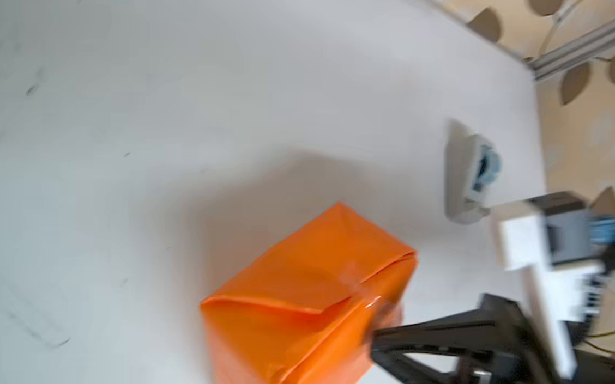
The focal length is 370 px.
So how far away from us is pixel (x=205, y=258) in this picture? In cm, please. 33.5 cm.
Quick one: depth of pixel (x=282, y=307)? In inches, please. 9.4 in.
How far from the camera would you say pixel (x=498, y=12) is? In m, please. 0.642 m.
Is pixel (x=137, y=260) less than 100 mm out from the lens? No.
